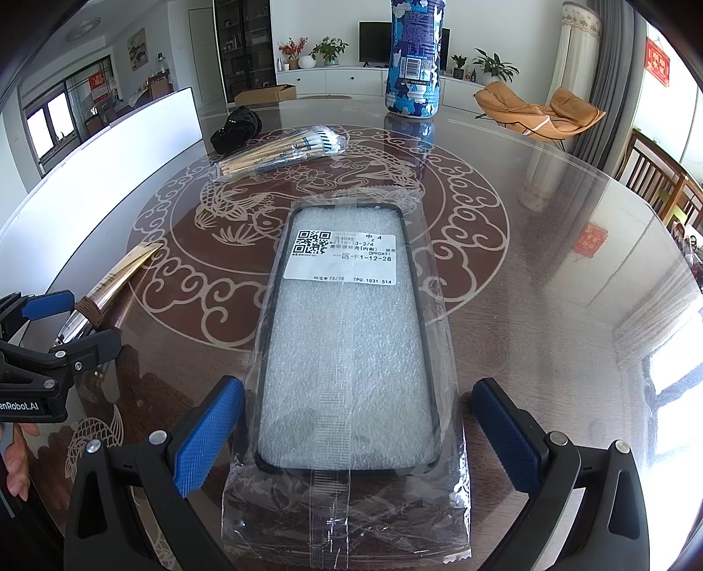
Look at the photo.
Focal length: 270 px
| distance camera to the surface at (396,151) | 25.9 cm |
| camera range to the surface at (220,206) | 20.1 cm |
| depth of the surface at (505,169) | 25.3 cm |
